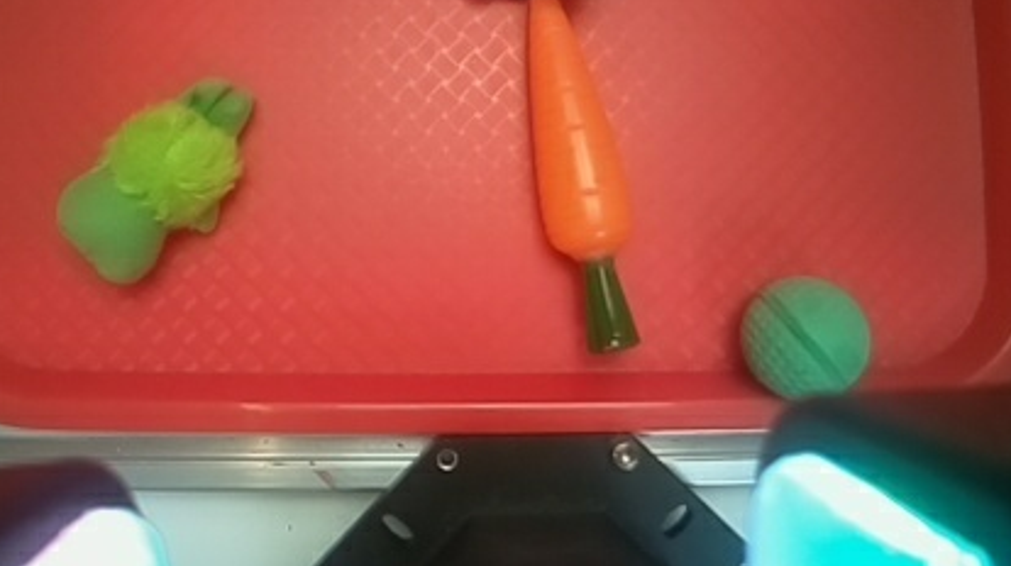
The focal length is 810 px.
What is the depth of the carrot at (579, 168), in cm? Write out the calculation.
Real size ~ 2.8 cm
Edges: (535, 175), (620, 162)
Apparent size = sqrt((620 - 535)**2 + (175 - 162)**2) = 86 px
Depth = focal length * real size / apparent size = 810 * 2.8 / 86 = 26.4 cm
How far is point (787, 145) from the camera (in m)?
0.287
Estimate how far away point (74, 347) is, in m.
0.275
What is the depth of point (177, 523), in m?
0.276
